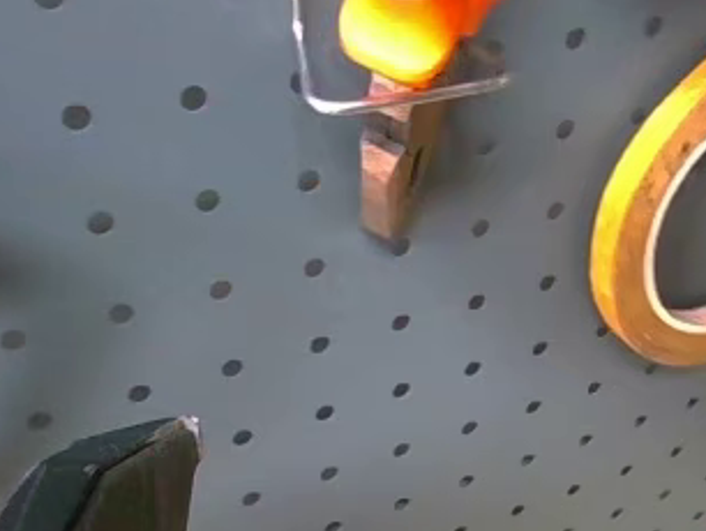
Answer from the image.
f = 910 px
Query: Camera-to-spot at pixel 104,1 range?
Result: It's 7.4 in away.
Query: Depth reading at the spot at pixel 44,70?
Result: The depth is 7.4 in.
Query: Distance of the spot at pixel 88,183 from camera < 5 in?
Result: No.
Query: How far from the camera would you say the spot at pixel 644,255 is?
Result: 10.3 in from the camera.
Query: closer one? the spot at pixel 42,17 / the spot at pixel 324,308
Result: It looks like the spot at pixel 42,17 is nearer.
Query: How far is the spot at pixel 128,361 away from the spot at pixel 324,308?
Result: Estimated: 2.0 in.
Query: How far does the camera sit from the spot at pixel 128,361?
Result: Depth: 8.9 in.
